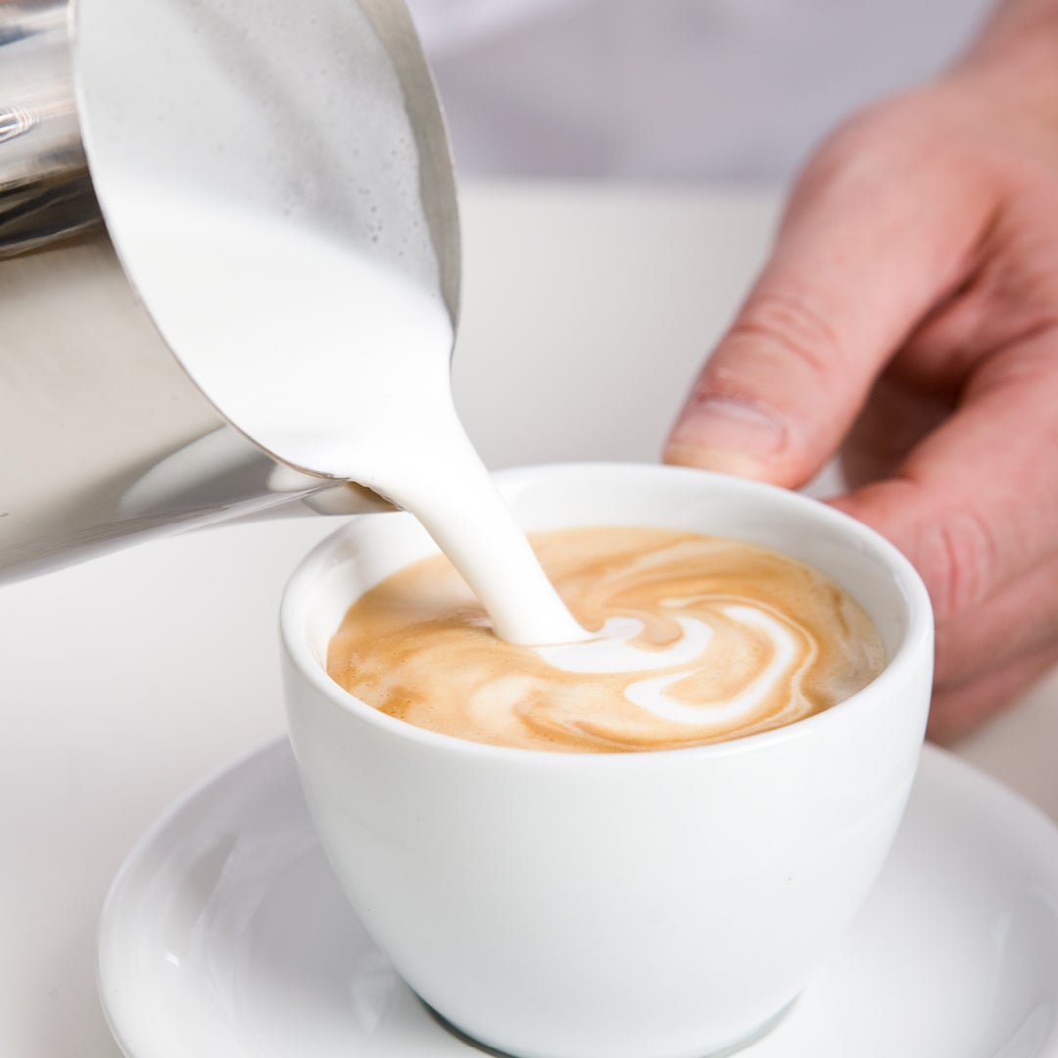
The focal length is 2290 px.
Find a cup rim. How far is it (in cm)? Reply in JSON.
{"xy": [645, 756], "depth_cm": 30.0}
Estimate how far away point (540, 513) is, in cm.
39.0
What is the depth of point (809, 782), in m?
0.31
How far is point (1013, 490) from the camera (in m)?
0.43
